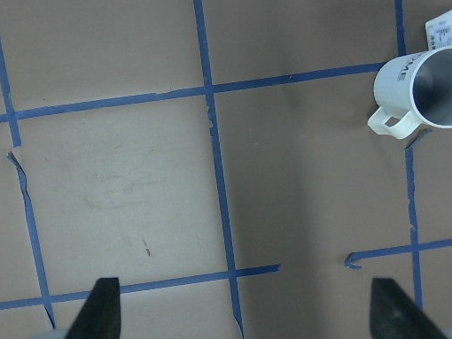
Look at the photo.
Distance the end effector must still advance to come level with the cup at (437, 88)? Roughly 34.6 centimetres ahead of the tips.
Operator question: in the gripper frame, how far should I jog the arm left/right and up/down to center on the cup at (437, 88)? You'd move 26.2 centimetres to the right and 8.5 centimetres up.
